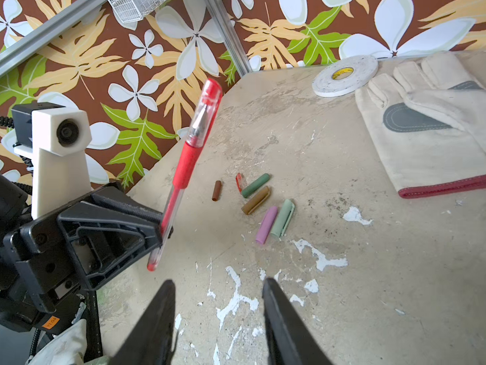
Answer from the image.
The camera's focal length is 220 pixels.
Is the pink pen located at (211,91) less than 50 millimetres away from the gripper tips or not? Format: JSON
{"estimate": false}

